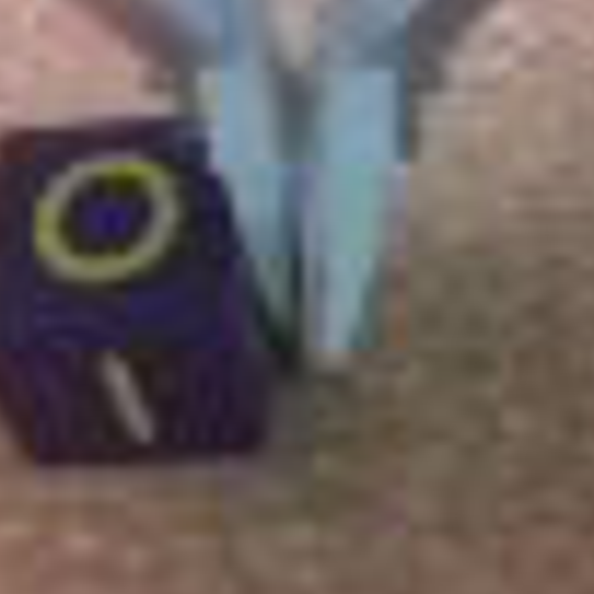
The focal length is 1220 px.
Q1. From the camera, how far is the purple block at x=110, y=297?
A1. Around 0.149 m.

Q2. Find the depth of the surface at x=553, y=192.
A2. Around 0.201 m.

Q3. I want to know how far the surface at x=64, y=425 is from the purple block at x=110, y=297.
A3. Around 0.026 m.

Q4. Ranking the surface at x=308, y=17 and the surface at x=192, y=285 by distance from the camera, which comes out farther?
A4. The surface at x=308, y=17.

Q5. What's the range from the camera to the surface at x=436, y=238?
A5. Around 0.197 m.

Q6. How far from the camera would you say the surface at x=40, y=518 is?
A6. Around 0.172 m.

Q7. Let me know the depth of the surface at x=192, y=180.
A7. Around 0.157 m.

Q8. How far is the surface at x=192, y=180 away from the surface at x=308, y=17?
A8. Around 0.084 m.

